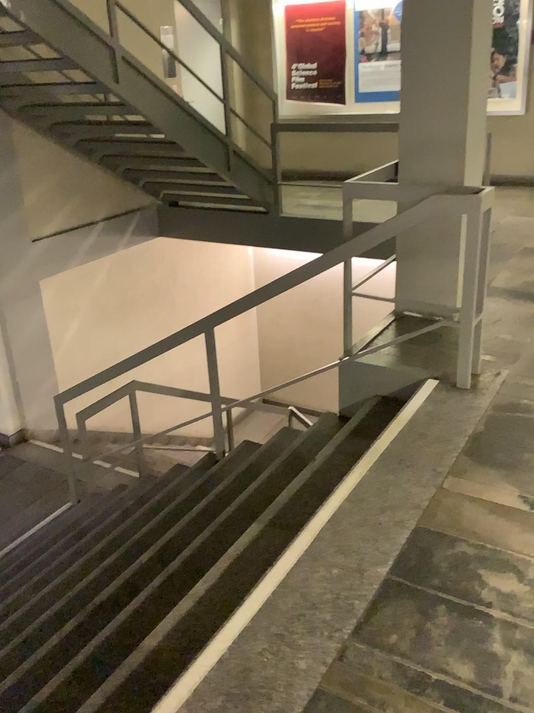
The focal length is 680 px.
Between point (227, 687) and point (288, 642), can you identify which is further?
point (288, 642)

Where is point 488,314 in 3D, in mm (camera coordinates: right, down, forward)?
(1362, -262, 4193)

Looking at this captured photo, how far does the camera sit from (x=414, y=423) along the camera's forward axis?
9.70ft

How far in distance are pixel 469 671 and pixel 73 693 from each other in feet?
3.90

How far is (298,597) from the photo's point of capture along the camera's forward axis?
2040 mm

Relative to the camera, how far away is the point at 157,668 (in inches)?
78.8

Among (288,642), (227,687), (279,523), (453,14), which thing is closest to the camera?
(227,687)

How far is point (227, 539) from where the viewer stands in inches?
107

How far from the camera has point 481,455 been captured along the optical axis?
2.68m

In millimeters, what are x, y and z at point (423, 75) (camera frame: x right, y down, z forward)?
(814, -1454, 3483)

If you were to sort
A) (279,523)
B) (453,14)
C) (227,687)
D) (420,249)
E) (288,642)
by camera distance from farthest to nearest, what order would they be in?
1. (420,249)
2. (453,14)
3. (279,523)
4. (288,642)
5. (227,687)

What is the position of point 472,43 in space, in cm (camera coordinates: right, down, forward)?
(106, -161, 346)

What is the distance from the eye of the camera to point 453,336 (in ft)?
10.8

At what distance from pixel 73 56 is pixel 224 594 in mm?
3697

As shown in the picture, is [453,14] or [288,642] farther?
[453,14]

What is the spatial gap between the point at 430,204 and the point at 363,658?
1.98 meters

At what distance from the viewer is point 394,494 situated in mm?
2486

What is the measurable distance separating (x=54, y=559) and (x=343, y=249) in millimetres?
2316

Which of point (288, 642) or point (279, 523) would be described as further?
point (279, 523)

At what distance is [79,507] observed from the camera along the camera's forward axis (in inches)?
195

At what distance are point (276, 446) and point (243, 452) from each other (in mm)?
286

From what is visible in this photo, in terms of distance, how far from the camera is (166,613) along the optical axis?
2.28 metres

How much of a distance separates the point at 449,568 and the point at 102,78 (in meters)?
4.05
